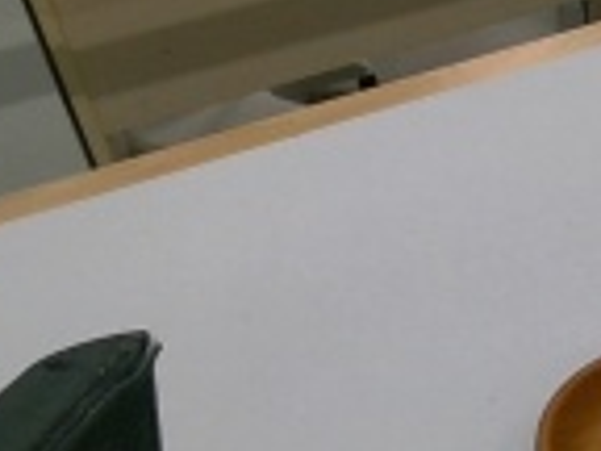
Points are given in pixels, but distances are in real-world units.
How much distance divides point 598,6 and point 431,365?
56.46 inches

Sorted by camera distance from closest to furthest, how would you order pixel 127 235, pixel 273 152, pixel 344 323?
pixel 344 323
pixel 127 235
pixel 273 152

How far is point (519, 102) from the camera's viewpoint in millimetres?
394

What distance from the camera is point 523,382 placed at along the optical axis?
0.225 metres

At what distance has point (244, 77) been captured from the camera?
4.687 ft

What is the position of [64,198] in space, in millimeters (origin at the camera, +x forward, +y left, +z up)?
(460, 112, 12)

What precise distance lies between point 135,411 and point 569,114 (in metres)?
0.312

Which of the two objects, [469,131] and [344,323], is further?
[469,131]

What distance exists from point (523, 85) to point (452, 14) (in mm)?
1093

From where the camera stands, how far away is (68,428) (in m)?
0.080

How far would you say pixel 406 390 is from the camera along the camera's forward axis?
0.767 ft

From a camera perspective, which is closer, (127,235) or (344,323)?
(344,323)

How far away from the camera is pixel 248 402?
0.809 ft

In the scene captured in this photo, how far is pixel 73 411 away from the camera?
0.270ft

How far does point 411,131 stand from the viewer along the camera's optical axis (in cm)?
39.3

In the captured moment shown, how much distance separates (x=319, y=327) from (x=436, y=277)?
0.041 m

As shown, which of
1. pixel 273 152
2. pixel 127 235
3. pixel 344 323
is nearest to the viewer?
pixel 344 323

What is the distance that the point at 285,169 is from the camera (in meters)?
0.387

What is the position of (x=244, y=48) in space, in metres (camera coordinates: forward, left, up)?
(1.411, 0.078, 0.261)

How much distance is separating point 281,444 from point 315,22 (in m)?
1.243

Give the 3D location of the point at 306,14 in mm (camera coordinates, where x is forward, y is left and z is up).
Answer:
(1409, -15, 312)
